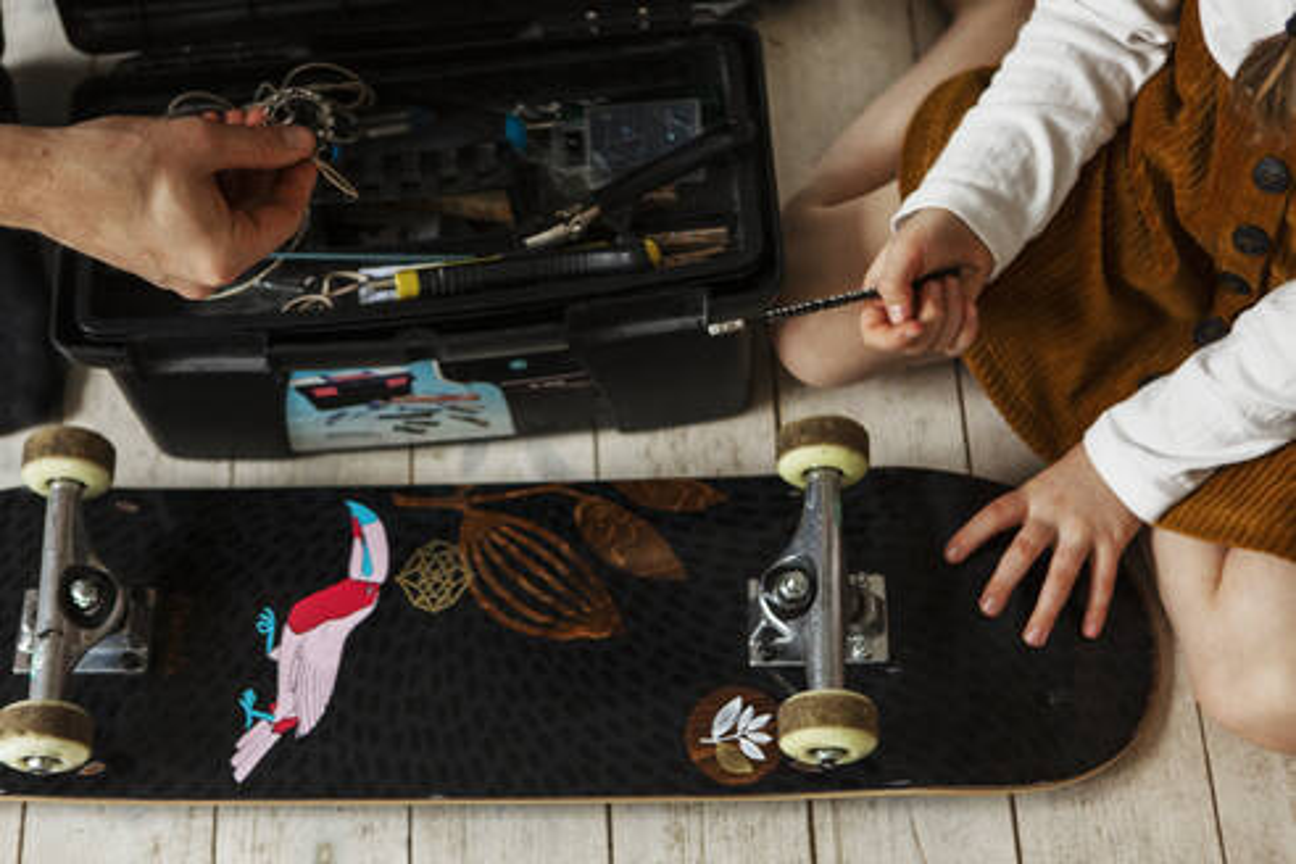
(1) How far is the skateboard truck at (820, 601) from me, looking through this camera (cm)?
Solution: approximately 119.2 centimeters
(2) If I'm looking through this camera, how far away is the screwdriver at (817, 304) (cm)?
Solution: approximately 119.0 centimeters
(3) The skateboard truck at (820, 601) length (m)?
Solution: approximately 0.202 meters
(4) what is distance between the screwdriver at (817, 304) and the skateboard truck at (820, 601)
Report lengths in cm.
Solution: approximately 17.0 centimeters
